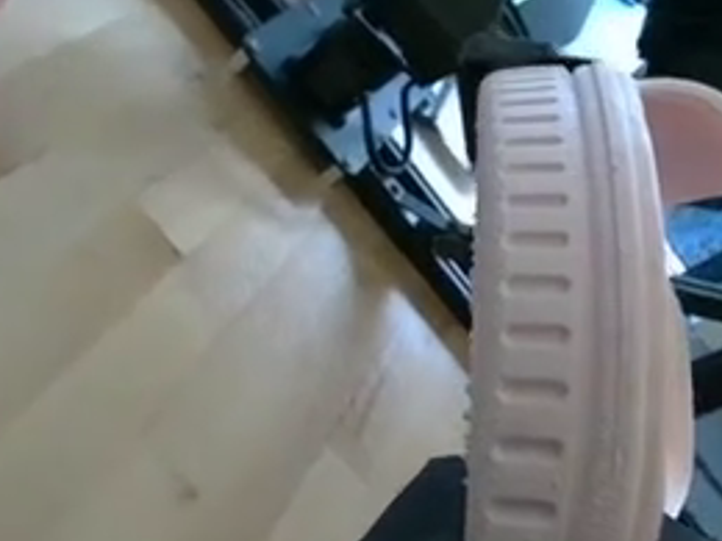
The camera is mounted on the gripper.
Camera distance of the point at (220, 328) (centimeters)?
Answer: ~54.4 cm
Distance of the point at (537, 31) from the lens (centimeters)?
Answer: ~94.8 cm
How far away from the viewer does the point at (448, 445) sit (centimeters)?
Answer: ~65.7 cm
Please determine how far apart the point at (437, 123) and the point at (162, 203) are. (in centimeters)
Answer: ~35.2 cm
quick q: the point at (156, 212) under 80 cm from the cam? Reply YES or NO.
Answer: YES
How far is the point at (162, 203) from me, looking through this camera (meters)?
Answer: ~0.558 m
